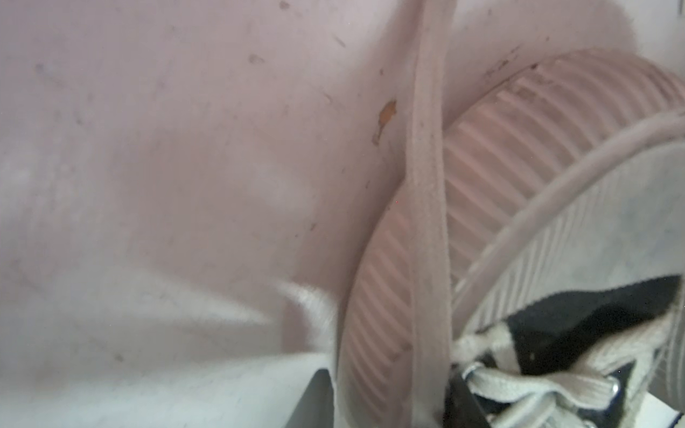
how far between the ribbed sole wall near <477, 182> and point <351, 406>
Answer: The distance is about 64 mm.
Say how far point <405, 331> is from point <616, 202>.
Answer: approx 54 mm
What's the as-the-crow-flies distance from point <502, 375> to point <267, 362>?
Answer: I get 61 mm.
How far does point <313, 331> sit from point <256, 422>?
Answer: Just about 32 mm.
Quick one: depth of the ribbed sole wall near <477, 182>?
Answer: Looks like 73 mm.
